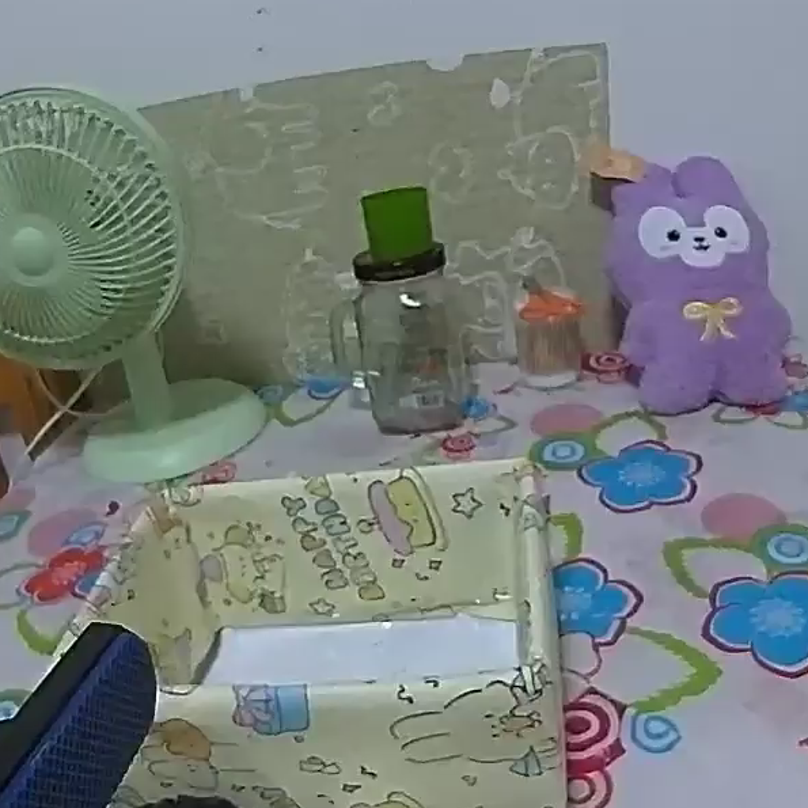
1. Going by the photo, to move the green desk fan seen at (56,236) to where the purple plush rabbit seen at (690,249) is, would you go right or left?
right
2. Would the gripper, opening to 8.8 inches, be too small for the purple plush rabbit seen at (690,249)? Write 1 for yes and 0 for no.
0
